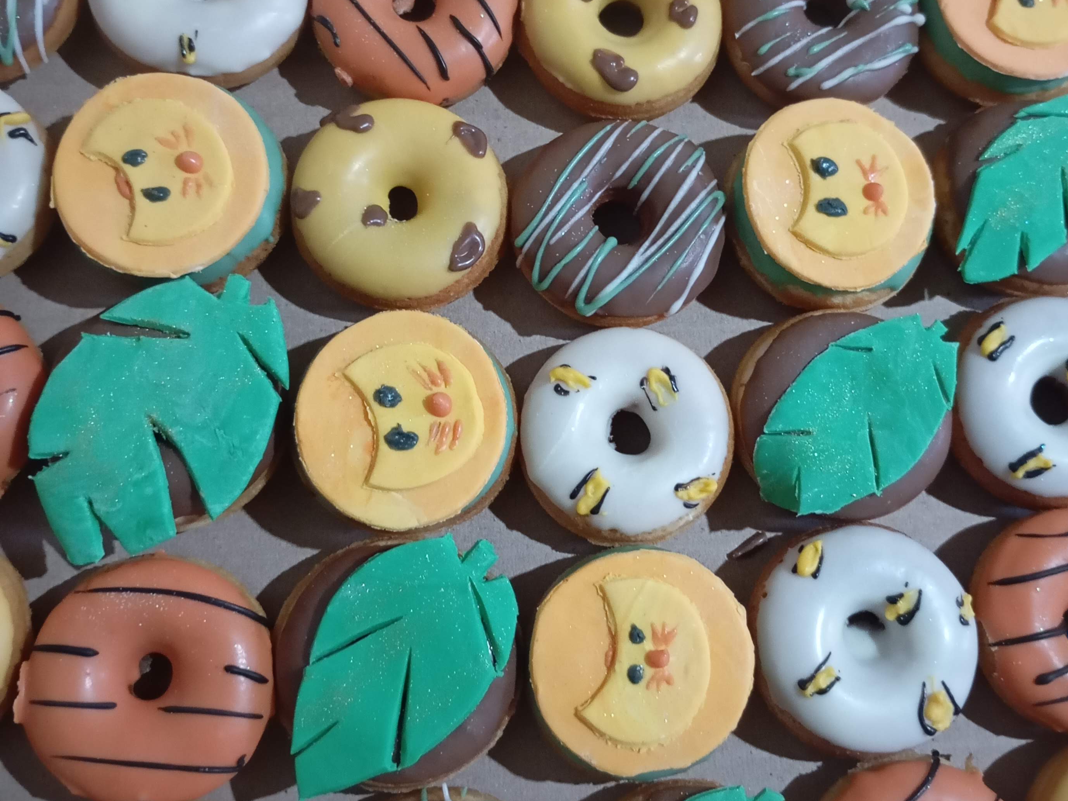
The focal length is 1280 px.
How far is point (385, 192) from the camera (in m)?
0.340
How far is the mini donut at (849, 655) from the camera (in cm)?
32.0
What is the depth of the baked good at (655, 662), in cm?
31.9
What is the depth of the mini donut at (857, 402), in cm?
33.3
